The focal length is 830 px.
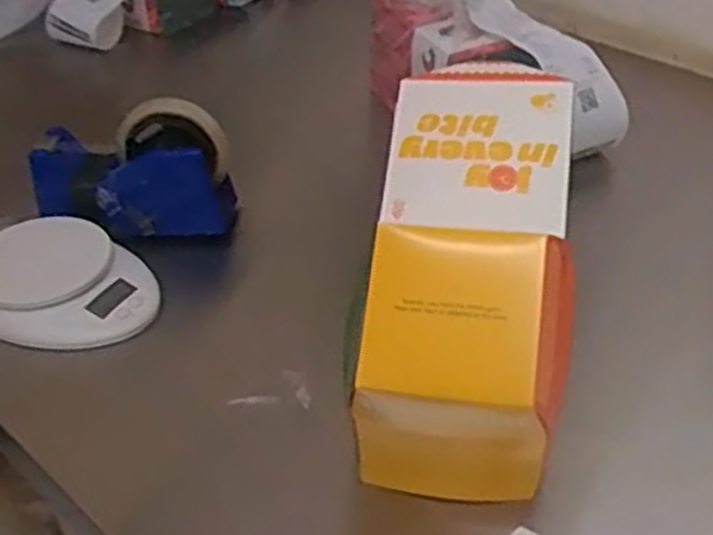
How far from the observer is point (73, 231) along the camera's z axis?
2.242 feet

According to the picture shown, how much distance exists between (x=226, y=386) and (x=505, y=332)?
2.246 feet

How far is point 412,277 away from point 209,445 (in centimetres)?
70.1

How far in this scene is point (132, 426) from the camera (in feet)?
3.438

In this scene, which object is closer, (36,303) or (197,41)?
(36,303)

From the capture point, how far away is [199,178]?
0.705m

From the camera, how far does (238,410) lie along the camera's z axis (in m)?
1.077

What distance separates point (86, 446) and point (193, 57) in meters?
0.528

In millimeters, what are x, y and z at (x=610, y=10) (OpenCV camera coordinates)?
(327, -332, 1070)

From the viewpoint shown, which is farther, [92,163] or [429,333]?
[92,163]

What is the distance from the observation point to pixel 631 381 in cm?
84.9

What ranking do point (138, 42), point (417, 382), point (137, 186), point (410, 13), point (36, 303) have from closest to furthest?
1. point (417, 382)
2. point (36, 303)
3. point (137, 186)
4. point (410, 13)
5. point (138, 42)

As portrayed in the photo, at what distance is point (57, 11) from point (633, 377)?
0.816m

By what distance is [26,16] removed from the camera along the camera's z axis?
3.792 feet

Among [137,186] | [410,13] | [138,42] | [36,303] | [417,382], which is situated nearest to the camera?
[417,382]

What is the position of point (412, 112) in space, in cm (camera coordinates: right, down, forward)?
(3.5, -9.8, 52.1)

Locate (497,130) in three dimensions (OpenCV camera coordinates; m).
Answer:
(0.086, -0.084, 0.508)

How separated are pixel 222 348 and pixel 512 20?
52.1 centimetres

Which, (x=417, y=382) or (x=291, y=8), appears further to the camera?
(x=291, y=8)

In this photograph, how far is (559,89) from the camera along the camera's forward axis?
0.507m

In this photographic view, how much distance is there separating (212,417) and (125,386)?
11.4 cm

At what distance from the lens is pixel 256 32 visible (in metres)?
1.157

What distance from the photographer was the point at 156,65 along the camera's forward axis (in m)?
1.108
